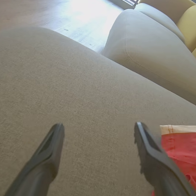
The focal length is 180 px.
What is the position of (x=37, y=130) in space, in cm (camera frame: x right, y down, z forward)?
(-7.0, 3.8, 20.8)

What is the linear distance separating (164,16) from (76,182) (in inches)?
85.65

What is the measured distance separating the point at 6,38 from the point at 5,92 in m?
0.17

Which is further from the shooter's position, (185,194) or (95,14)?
(95,14)

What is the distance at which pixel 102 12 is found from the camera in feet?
7.88

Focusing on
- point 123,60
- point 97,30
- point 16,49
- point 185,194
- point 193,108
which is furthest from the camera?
point 97,30

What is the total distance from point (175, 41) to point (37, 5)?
3.938 feet

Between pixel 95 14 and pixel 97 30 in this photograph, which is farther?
pixel 95 14

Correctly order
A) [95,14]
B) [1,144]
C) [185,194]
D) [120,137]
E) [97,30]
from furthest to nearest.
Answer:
[95,14] > [97,30] > [120,137] > [1,144] > [185,194]

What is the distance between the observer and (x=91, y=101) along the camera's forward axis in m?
0.29

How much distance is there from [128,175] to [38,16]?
1.50 metres

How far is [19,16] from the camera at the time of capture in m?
1.29

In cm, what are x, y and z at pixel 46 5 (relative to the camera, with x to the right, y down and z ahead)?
(-48.5, -86.3, 167.2)

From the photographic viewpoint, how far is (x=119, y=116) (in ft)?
0.94

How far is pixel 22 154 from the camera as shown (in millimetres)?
182

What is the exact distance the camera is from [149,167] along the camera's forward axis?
0.08 metres

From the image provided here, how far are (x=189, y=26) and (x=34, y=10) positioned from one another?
1.57 meters

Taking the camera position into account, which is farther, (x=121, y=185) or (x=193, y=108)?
(x=193, y=108)

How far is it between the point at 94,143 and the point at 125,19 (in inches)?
41.92

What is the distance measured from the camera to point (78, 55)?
15.57 inches

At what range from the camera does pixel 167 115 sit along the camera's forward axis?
1.163ft

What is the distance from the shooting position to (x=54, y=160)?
8.3cm

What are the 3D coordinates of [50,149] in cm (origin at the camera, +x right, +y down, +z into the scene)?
(-2.3, 2.5, 8.5)
